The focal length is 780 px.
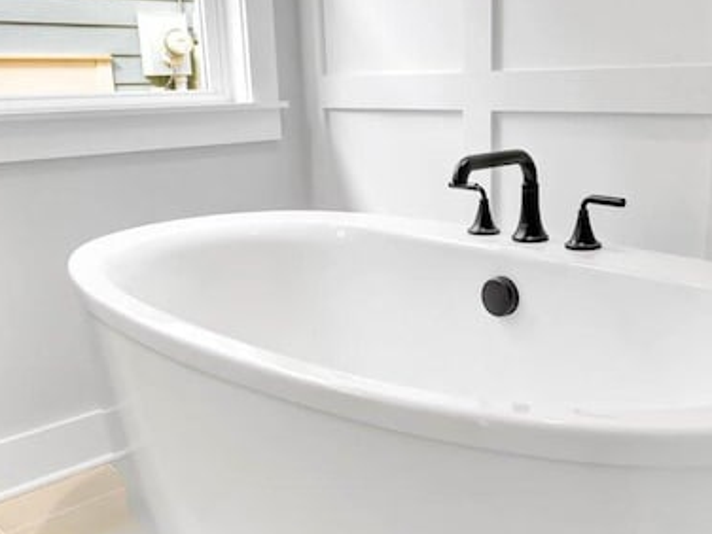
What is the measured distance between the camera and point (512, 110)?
1876mm

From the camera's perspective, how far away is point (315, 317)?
1.99 meters

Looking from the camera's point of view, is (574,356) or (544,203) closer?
(574,356)

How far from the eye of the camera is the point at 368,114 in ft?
7.62

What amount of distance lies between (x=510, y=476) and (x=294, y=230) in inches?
50.4

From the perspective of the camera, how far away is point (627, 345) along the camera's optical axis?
1404 mm

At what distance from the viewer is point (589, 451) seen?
731 millimetres

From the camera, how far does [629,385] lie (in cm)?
142

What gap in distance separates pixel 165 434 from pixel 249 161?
1.32 m

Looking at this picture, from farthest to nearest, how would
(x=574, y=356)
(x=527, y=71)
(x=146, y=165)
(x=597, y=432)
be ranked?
(x=146, y=165)
(x=527, y=71)
(x=574, y=356)
(x=597, y=432)

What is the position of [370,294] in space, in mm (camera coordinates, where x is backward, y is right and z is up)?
(-1905, 37, -68)

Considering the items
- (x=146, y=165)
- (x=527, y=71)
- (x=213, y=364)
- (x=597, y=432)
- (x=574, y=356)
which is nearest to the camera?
(x=597, y=432)

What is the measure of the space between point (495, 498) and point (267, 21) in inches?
74.8

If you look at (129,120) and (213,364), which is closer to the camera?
(213,364)

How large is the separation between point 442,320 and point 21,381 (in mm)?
1052

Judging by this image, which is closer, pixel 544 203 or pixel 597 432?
pixel 597 432

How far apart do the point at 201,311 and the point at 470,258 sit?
66 centimetres

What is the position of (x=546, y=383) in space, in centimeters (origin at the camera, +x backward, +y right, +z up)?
(-155, 39, -24)

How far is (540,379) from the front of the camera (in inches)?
61.3

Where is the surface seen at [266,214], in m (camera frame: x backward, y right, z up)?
(-2.03, -0.23, 0.13)

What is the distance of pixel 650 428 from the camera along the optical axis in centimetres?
71

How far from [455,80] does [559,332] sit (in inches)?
31.4

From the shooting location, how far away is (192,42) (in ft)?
7.83
